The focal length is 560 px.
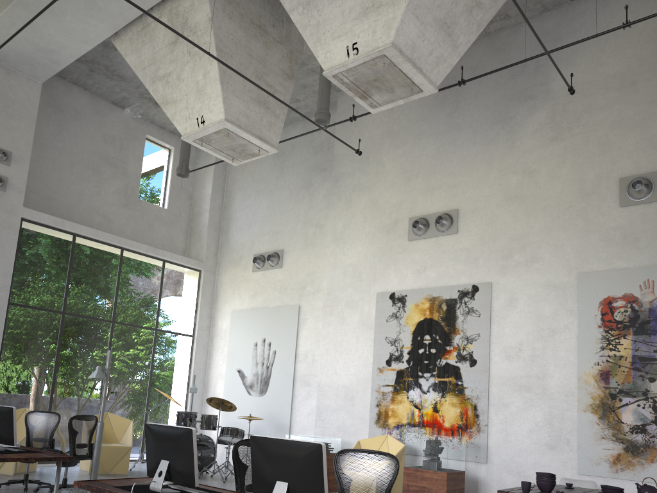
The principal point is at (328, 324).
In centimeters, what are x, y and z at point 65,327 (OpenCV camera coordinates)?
(-1303, 14, 2795)

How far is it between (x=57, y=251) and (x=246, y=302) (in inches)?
794

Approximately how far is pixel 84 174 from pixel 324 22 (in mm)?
8075

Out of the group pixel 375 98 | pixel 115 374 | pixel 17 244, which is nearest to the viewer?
pixel 375 98

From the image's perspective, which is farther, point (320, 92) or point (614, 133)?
point (614, 133)

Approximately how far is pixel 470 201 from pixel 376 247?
6.84 ft

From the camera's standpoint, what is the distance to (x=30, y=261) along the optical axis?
29.3 metres

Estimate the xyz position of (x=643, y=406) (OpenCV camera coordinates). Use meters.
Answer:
(4.39, 1.14, 7.85)

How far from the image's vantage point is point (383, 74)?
742cm

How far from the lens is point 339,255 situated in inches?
468

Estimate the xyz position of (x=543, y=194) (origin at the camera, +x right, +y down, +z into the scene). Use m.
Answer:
(3.54, -2.15, 9.28)

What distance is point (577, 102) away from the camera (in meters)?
9.17

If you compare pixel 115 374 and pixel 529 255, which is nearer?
pixel 529 255

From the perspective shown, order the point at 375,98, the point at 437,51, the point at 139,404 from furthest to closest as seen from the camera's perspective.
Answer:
the point at 139,404, the point at 375,98, the point at 437,51

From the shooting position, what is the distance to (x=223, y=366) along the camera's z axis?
47.0ft

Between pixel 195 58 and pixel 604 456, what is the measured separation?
8.64 meters

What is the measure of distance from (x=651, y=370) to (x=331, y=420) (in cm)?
576

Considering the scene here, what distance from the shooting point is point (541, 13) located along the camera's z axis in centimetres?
979

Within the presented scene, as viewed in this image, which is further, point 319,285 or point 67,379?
point 67,379

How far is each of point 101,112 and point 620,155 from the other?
11.4m

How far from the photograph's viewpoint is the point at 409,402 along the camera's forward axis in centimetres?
1021

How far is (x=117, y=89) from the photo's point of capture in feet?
43.2

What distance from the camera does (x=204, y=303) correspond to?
14757 mm
